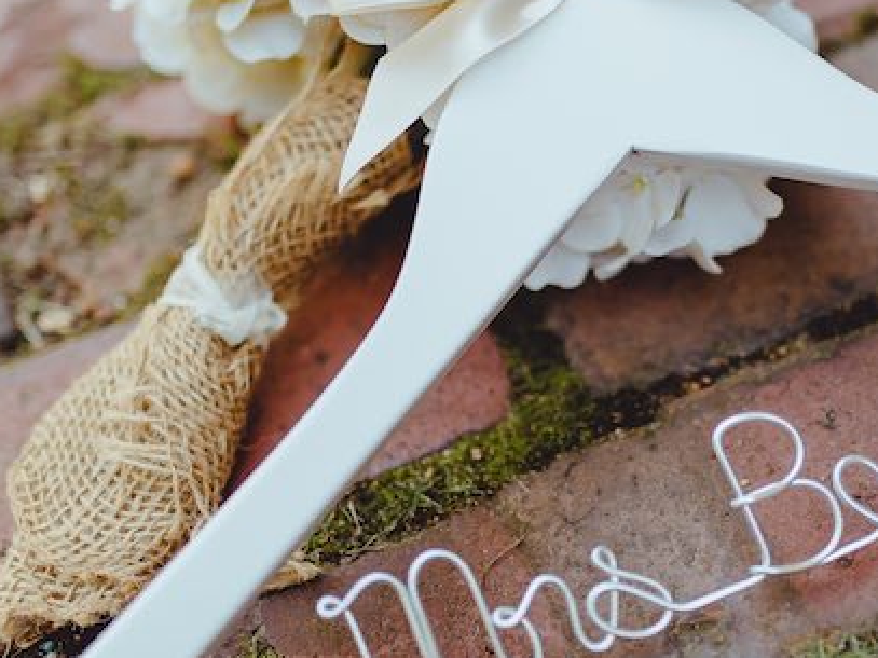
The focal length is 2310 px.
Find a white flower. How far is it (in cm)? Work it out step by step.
Pixel: (659, 221)
Opposite edges: (525, 281), (769, 190)
Apparent span = sqrt((769 - 525)^2 + (281 - 190)^2) = 260 px
Real span: about 6.7 cm
Distance from the camera = focal length * real span / apparent span = 2310 * 6.7 / 260 = 59.5 cm
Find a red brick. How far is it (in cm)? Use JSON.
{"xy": [667, 546], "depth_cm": 57.7}
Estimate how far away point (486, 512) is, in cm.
59.0
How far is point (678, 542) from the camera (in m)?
0.58
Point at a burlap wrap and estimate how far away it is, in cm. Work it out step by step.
Pixel: (177, 382)
Opposite edges: (14, 641), (363, 80)
Apparent span = sqrt((363 - 14)^2 + (641 - 80)^2) = 661 px
Real span: about 16.7 cm
Distance from the camera = focal length * real span / apparent span = 2310 * 16.7 / 661 = 58.4 cm
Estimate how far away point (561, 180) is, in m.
0.54
